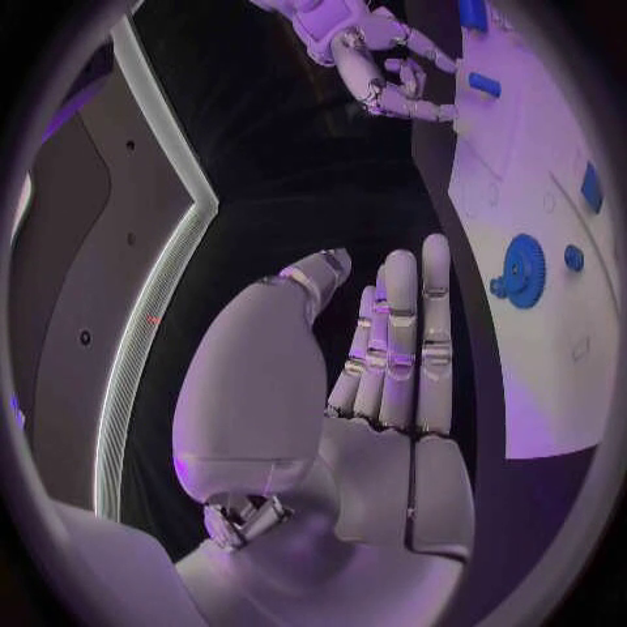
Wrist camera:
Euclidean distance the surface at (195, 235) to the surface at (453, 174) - 1419mm
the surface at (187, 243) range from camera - 1013mm
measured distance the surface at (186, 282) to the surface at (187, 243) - 265mm
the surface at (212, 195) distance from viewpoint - 1161mm
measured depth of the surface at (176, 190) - 943mm
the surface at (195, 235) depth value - 1063mm
